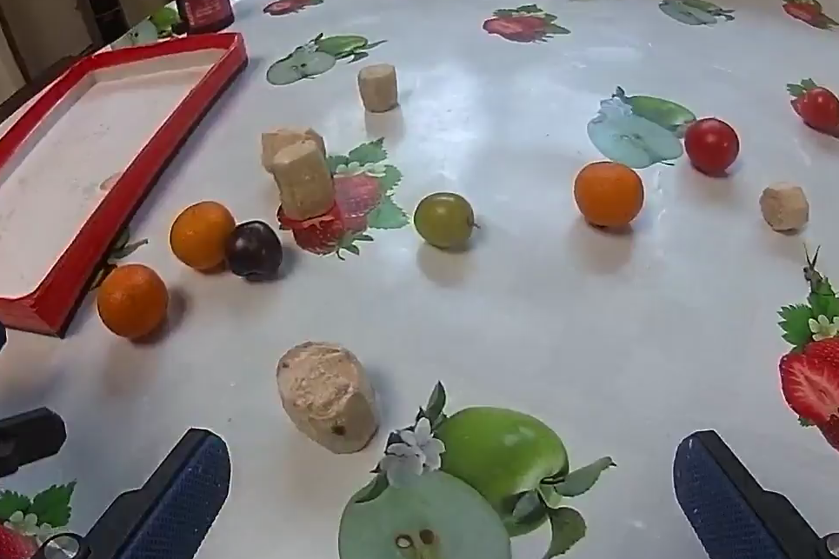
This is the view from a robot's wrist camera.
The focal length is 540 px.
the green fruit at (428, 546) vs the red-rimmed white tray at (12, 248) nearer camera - the green fruit
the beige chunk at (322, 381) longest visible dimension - 4.5 centimetres
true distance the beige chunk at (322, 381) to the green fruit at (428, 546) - 6.9 centimetres
